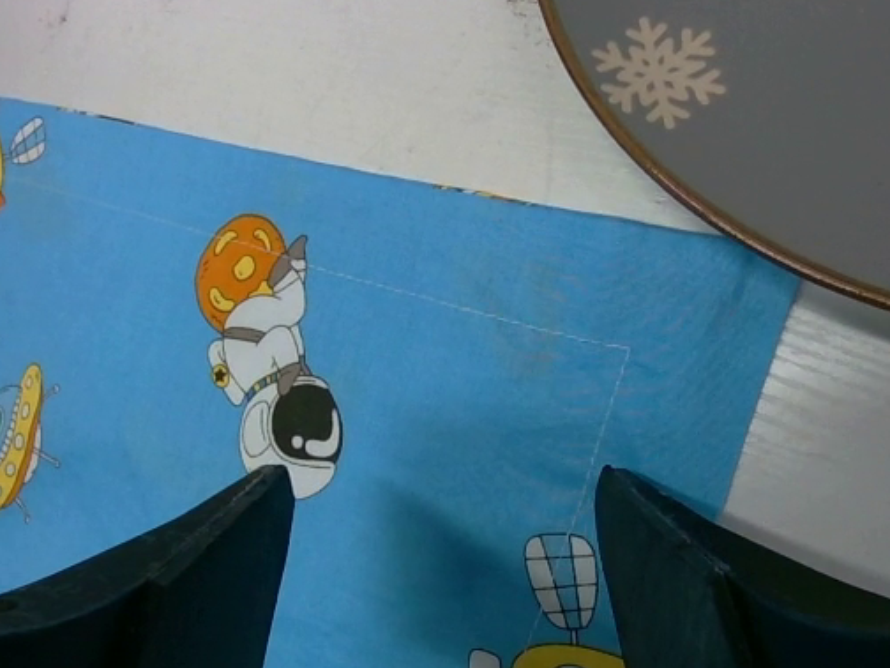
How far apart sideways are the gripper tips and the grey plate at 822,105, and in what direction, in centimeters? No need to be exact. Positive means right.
7
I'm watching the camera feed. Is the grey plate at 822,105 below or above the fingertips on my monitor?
above
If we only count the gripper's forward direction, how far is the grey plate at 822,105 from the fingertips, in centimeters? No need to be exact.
4
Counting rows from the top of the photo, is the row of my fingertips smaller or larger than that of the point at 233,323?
larger
